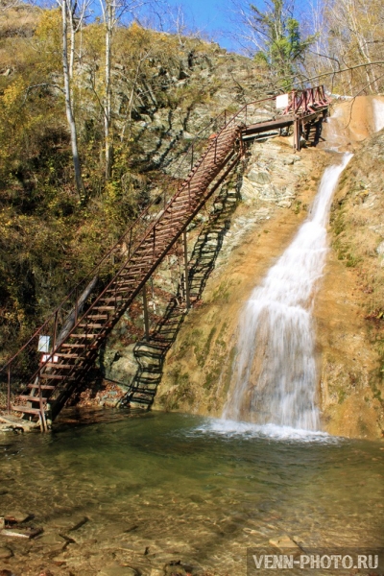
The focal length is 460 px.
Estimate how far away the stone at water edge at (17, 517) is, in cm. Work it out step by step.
Edge pixels: (4, 518), (30, 515)
True size ≈ 36.5 cm
Size in pixels = √((30 − 4)² + (518 − 515)²) = 26 px
Distance = focal length × true size / size in pixels = 460 × 36.5 / 26 = 645.8 cm
